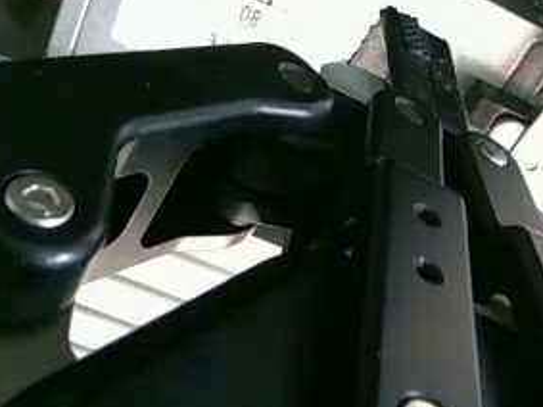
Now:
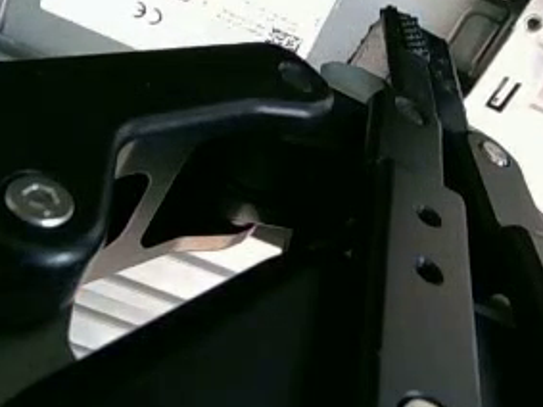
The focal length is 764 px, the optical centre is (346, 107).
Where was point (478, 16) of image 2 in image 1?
[542, 47]
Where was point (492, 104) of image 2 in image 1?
out of view
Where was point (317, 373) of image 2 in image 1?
on the gripper
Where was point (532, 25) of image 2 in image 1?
out of view
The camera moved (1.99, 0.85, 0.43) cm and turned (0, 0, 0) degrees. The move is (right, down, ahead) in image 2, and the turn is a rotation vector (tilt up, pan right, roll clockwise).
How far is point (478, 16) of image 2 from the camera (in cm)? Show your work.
Same point in image 1: (542, 47)
Lens distortion: small
With the camera's turn undone = (542, 47) rotated by (0, 0, 0) degrees = (542, 47)
Parallax in x = 542 - 478 = 64 px
Pixels from centre = 542 - 346 = 196 px
Depth = (focal length · move right - pixels from centre · move ahead) / parallax = (764 · 1.99 - 196 · 0.43) / 64 = (1520.36 - 84.28) / 64 = 1436.08 / 64 = 22.4 cm
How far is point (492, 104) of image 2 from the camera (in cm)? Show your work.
Same point in image 1: out of view, so can't triangulate
Depth by eye ≈ 21.9 cm
